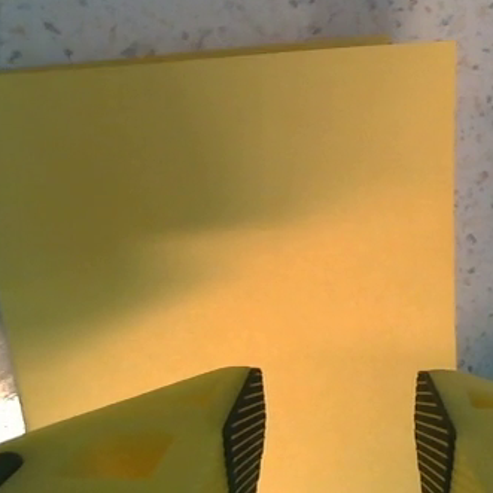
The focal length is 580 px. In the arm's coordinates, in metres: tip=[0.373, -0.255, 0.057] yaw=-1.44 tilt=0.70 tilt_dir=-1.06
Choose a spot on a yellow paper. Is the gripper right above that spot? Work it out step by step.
Yellow paper: pixel (191, 219)
Spot straight below the gripper: (228, 310)
Offset right in the image ≈ -0.006 m
Offset up in the image ≈ 0.022 m
Image right, in the arm's axes = (cos(yaw), sin(yaw)) = (cos(-1.44), sin(-1.44)) = (0.130, -0.991)
Image up, in the arm's axes = (-sin(yaw), cos(yaw)) = (0.991, 0.130)
Move = offset right × image right + offset up × image up = -0.006 × (0.130, -0.991) + 0.022 × (0.991, 0.130) = (0.021, 0.009) m
Goal = tip + move = (0.373, -0.255) + (0.021, 0.009) = (0.394, -0.246) m
Length of the move = √(0.021² + 0.009²) = 0.023 m
Lined up (within 0.02 m)? 0.023 ≥ 0.02, so no
